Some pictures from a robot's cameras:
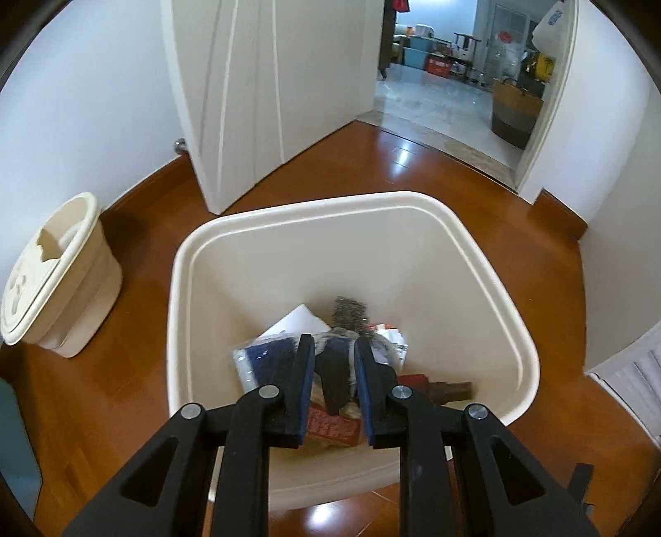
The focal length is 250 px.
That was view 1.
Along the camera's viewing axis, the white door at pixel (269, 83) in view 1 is 477 millimetres out.
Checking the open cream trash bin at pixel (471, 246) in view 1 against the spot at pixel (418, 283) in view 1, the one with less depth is the open cream trash bin at pixel (471, 246) in view 1.
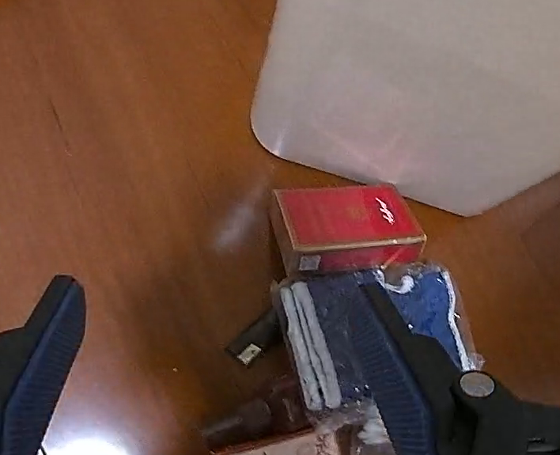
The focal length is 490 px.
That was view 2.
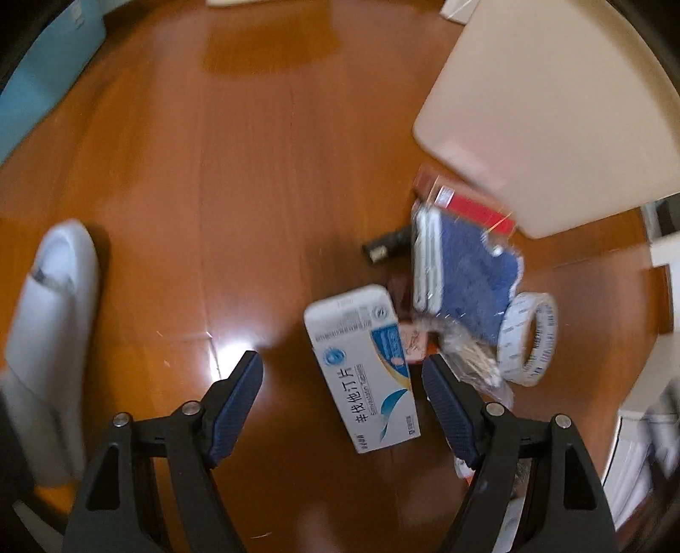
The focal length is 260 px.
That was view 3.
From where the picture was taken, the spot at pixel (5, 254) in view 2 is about 268 millimetres away.
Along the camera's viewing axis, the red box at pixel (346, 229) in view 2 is 284 millimetres out.
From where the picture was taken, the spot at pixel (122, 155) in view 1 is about 456 millimetres away.
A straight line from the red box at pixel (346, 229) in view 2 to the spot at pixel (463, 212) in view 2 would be 117 millimetres long.
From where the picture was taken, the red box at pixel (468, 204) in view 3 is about 173 millimetres away.
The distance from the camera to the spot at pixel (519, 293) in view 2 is 347 millimetres.
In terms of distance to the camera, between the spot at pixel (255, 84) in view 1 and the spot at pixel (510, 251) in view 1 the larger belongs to the spot at pixel (510, 251) in view 1.
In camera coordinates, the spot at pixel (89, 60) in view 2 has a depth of 320 millimetres.
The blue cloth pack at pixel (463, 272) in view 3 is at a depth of 168 millimetres.
